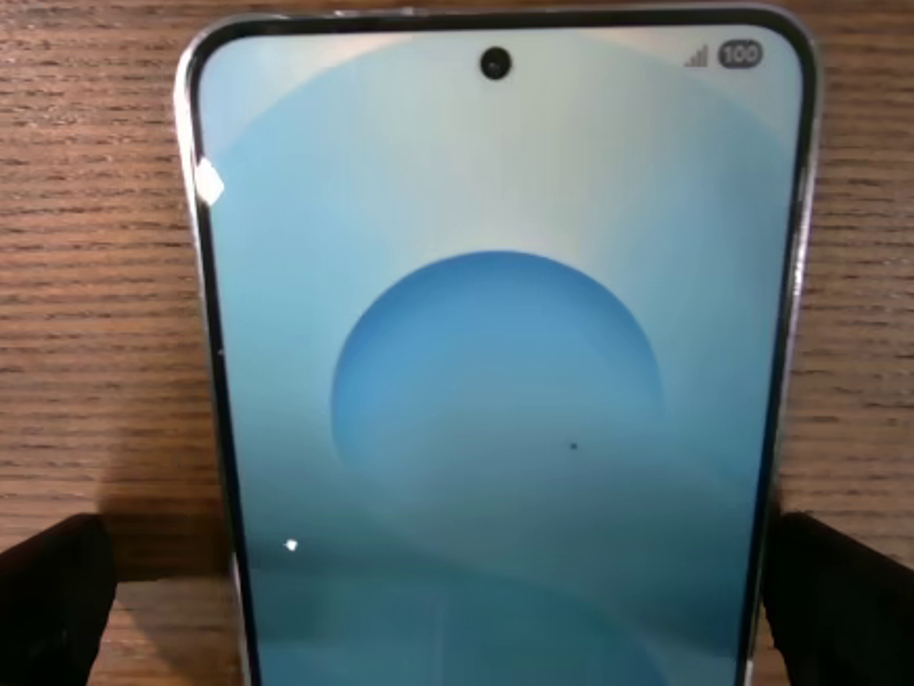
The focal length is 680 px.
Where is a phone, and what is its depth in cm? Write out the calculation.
Location: (498, 187)
Edge pixels: (212, 346), (787, 346)
Size in pixels = 787 − 212 = 575 px
Actual size ≈ 7.0 cm
Distance from the camera = focal length × actual size ÷ size in pixels = 680 × 7.0 ÷ 575 = 8.3 cm
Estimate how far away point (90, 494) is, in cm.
9.7
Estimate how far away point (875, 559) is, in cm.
7.7
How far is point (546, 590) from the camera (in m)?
0.090
